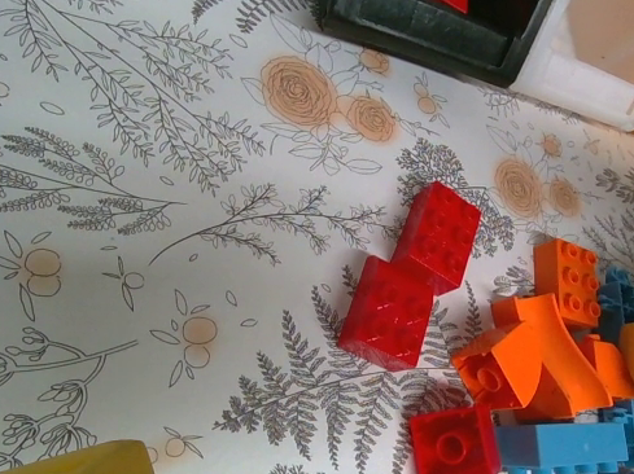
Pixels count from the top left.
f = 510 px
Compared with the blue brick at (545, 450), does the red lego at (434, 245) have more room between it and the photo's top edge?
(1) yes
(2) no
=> 2
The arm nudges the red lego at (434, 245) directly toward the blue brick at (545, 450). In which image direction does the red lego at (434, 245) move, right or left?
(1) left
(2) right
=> 2
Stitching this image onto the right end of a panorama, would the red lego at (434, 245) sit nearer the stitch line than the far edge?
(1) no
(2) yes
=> 1
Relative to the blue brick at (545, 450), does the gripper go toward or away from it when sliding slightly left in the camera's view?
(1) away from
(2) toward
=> 1
